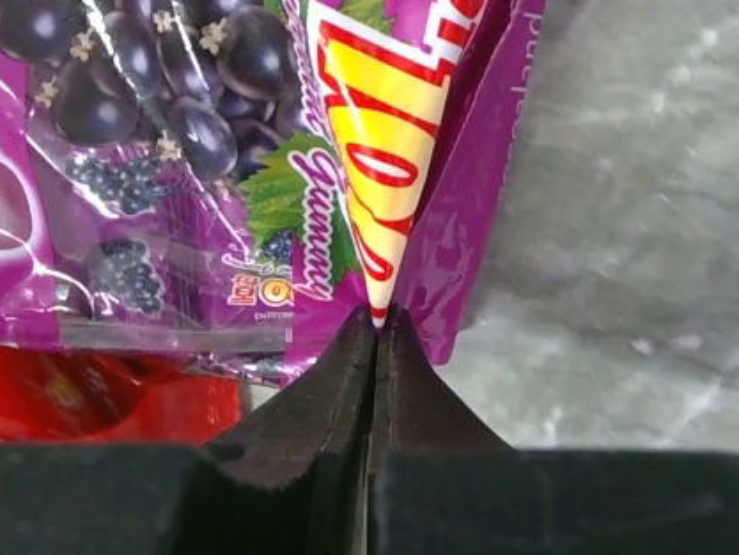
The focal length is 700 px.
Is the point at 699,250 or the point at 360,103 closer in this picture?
the point at 360,103

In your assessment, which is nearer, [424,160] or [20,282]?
[424,160]

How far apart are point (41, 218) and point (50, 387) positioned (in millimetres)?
73

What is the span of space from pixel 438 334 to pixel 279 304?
0.035 metres

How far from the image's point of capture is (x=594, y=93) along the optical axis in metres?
0.153

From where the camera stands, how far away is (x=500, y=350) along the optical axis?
183 millimetres

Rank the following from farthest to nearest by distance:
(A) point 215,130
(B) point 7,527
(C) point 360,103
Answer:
1. (A) point 215,130
2. (C) point 360,103
3. (B) point 7,527

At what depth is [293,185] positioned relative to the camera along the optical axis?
133 mm

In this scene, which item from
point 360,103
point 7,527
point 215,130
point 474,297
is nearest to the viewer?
point 7,527

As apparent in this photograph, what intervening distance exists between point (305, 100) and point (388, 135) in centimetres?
2.2

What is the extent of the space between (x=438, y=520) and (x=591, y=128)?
0.140 m

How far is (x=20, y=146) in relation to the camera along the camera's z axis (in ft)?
0.445

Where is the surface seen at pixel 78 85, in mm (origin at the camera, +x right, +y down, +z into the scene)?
(-54, -36, 129)

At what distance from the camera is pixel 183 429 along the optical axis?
199mm

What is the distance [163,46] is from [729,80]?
0.379ft

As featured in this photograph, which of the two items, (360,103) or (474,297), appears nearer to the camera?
(360,103)

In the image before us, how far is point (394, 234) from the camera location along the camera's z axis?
117mm

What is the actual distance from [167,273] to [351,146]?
0.056m

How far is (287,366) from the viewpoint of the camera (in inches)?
6.03

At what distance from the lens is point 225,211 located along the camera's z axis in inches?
5.44

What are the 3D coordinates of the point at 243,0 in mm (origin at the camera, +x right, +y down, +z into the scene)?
(-21, -47, 117)

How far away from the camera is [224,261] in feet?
0.471

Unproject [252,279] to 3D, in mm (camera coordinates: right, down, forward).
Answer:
(-24, 0, 144)
